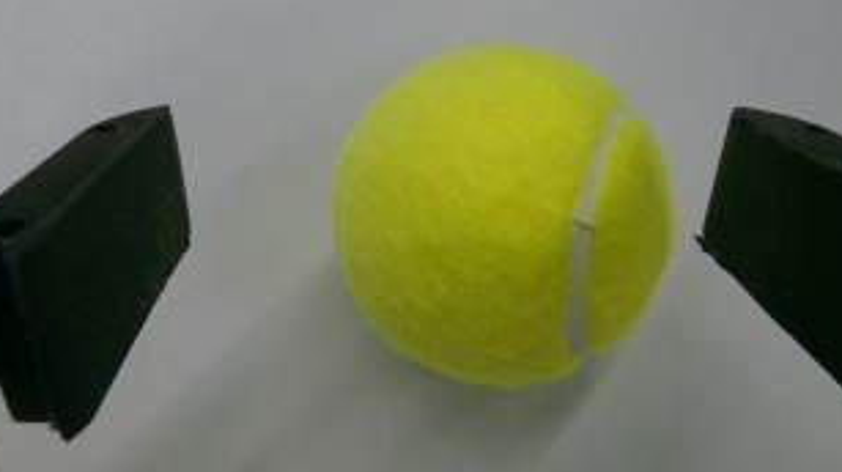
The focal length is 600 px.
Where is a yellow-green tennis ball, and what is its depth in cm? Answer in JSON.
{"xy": [503, 193], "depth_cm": 9.0}
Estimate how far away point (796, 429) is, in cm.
13.7
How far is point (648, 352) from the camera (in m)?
0.14
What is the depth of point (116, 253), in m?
0.08
